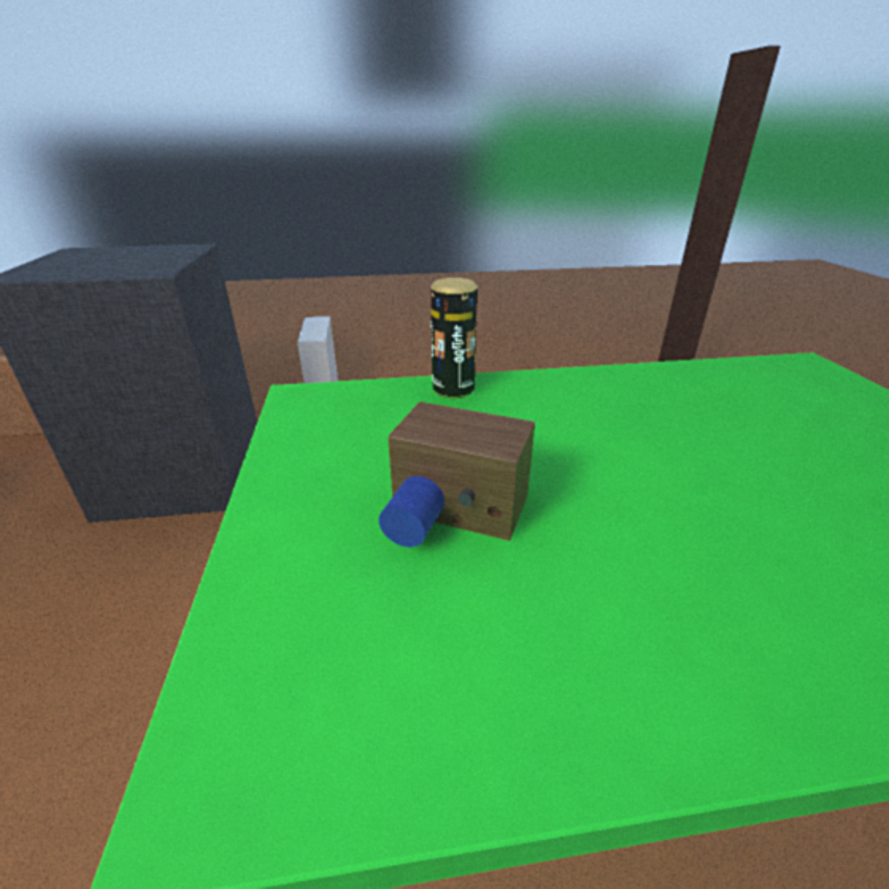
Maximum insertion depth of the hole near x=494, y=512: 0.6 cm
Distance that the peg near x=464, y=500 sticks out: 0.8 cm
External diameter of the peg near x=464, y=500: 1.2 cm
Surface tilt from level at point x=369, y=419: 0 degrees
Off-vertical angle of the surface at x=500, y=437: 90 degrees
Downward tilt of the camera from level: 32 degrees
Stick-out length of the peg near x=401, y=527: 4.1 cm
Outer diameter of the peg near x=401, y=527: 3.8 cm
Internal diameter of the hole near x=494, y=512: 1.2 cm
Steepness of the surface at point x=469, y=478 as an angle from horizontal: 90 degrees
